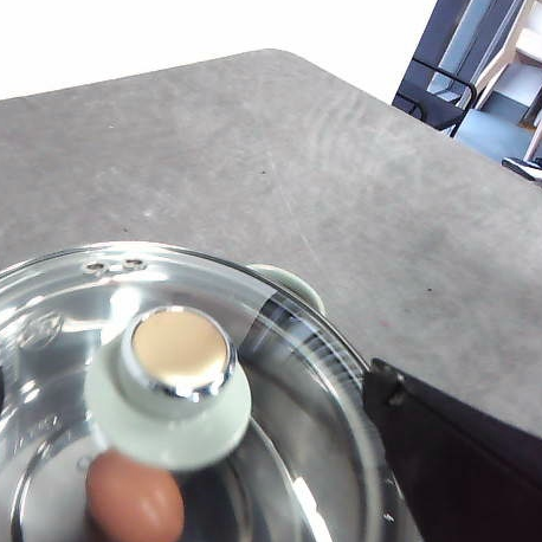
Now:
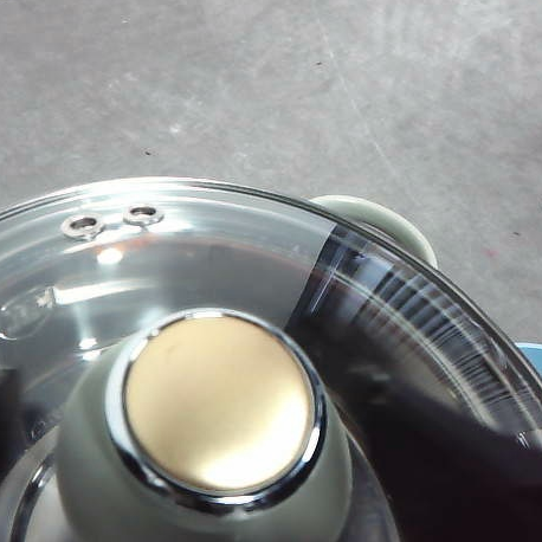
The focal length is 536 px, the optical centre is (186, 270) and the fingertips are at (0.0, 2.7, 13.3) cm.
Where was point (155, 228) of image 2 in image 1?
[141, 275]
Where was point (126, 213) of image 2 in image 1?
[123, 262]
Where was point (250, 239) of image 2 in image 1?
[203, 289]
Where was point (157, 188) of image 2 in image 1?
[143, 250]
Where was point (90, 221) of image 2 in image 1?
[99, 265]
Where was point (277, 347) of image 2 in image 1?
[212, 329]
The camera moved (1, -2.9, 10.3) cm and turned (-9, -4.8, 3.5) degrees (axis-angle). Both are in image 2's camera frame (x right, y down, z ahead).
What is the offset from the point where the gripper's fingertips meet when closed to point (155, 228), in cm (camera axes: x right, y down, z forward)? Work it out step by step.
Match in image 1: (141, 275)
Lens distortion: small
With the camera's turn undone = (141, 275) rotated by (9, 4.8, -3.5) degrees = (184, 192)
Shift in y = 192 - 228 = -36 px
Pixels from centre = 192 - 270 = -78 px
Depth = (focal length × move down - pixels from centre × move ahead) / shift = (536 × (-2.9) - (-78) × 10.3) / (-36) = (-1554.4 - (-803.4)) / (-36) = -751 / (-36) = 20.9 cm
Right of the camera = (x - centre x) × depth / focal length = (155 - 186) × 20.9 / 536 = -1.2 cm
Down from the camera = (y - centre y) × depth / focal length = (228 - 270) × 20.9 / 536 = -1.6 cm
From the fingertips = (right, down, depth) - fingertips = (-1.2, -1.6, 20.9) - (0.0, 2.7, 13.3) = (-1.2, -4.3, 7.6) cm
Between the fingers? no
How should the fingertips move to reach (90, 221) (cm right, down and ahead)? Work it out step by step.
Match in image 1: (99, 265)
Lens distortion: small
With the camera's turn undone = (99, 265) rotated by (9, 4.8, -3.5) degrees = (141, 184)
Shift in x = 141 - 90 = 51 px
Pixels from centre = 141 - 186 = -45 px
Depth = (focal length × move right - pixels from centre × move ahead) / shift = (536 × 1 - (-45) × 10.3) / 51 = (536 - (-463.5)) / 51 = 999.5 / 51 = 19.6 cm
Right of the camera = (x - centre x) × depth / focal length = (90 - 186) × 19.6 / 536 = -3.5 cm
Down from the camera = (y - centre y) × depth / focal length = (221 - 270) × 19.6 / 536 = -1.8 cm
From the fingertips = (right, down, depth) - fingertips = (-3.5, -1.8, 19.6) - (0.0, 2.7, 13.3) = (-3.5, -4.5, 6.3) cm
Between the fingers? no
